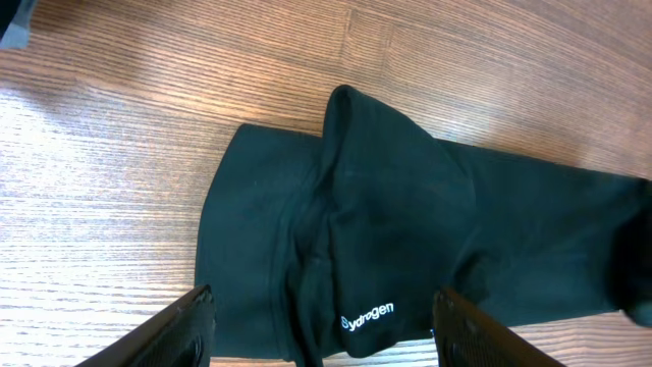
The actual distance between the white logo near (x=367, y=318) and point (x=339, y=198) is close to 0.103 m.
How much farther the white logo near (x=367, y=318) is than point (x=249, y=156) from the camera: 0.037 m.
Seen from the camera, point (x=590, y=20) lies at a depth of 0.330 m.
From the camera's viewpoint, the farther of point (x=42, y=63) and point (x=550, y=337) is point (x=550, y=337).
In this photo, of point (x=131, y=120) and point (x=295, y=258), the one closer to the camera is point (x=131, y=120).
The distance between the lens and point (x=339, y=198) is 0.253 m.
The distance of point (x=295, y=258) from point (x=42, y=63) is about 0.200 m.
